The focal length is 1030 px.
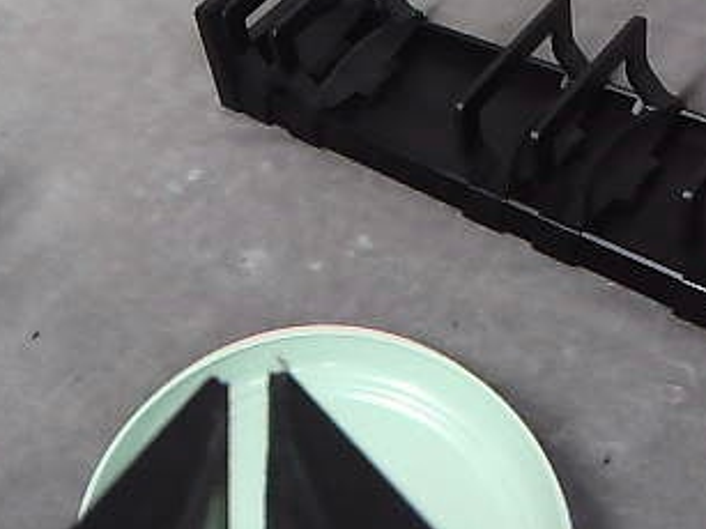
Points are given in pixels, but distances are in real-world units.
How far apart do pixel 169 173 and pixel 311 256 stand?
0.118 meters

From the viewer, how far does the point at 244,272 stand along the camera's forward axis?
0.574m

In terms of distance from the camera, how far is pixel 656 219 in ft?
1.789

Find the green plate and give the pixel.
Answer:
(410,477)

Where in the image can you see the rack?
(594, 155)

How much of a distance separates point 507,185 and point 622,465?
0.148m

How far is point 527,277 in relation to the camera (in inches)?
21.59

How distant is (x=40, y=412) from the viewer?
1.752ft

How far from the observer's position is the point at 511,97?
603 millimetres

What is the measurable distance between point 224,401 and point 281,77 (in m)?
0.518

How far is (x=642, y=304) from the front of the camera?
52.8 centimetres

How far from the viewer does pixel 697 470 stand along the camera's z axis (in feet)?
1.554

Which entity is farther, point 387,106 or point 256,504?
point 387,106

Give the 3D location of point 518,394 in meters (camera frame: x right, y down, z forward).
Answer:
(0.077, 0.060, 0.507)

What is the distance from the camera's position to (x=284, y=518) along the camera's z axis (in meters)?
0.106

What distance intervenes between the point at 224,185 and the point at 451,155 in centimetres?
13.8

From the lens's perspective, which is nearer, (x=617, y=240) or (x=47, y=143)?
(x=617, y=240)

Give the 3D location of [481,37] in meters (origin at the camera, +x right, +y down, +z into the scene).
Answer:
(0.083, -0.146, 0.669)

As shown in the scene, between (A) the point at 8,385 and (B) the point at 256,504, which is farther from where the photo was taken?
(A) the point at 8,385
